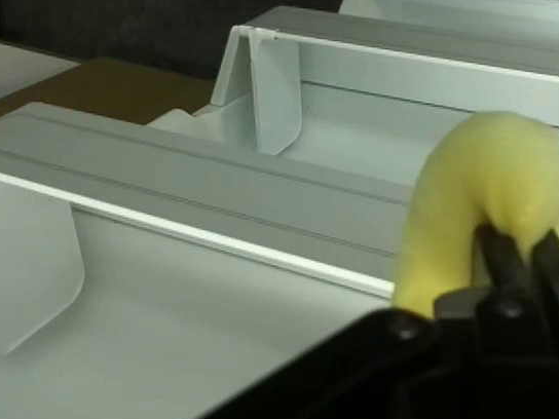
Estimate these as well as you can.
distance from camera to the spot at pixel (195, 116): 77.0 centimetres
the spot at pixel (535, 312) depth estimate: 12.4 centimetres
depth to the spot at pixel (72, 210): 58.6 centimetres
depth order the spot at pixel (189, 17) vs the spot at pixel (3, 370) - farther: the spot at pixel (189, 17)
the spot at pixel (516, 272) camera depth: 14.0 centimetres
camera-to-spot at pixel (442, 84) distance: 73.3 centimetres
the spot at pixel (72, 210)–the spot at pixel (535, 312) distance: 50.3 centimetres
